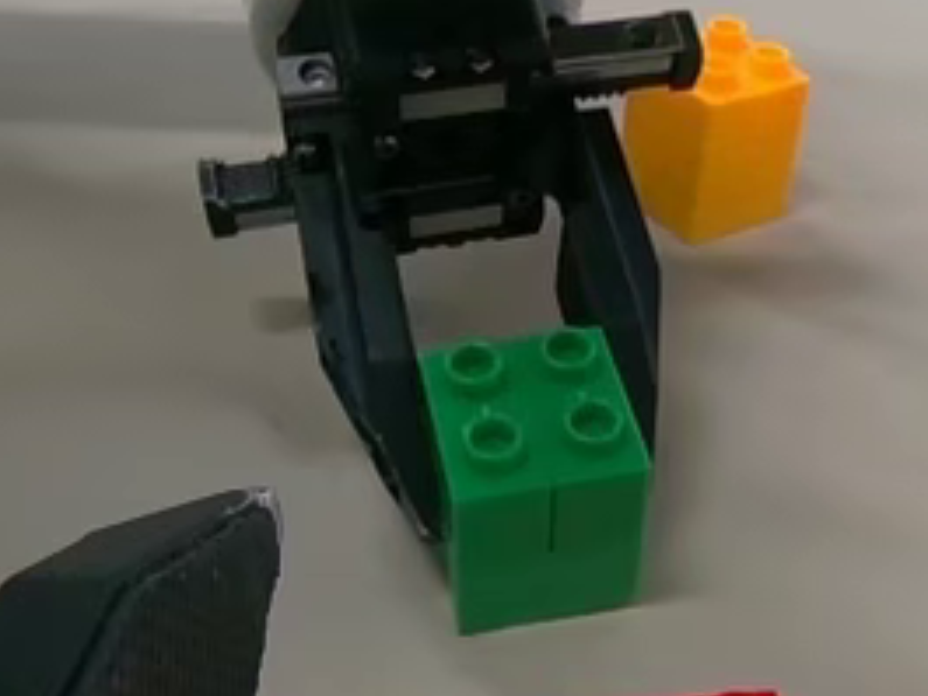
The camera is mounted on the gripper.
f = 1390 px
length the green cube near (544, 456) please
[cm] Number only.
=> 4.9
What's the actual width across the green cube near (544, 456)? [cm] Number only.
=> 3.3
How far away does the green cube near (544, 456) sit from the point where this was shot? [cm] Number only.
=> 22.4
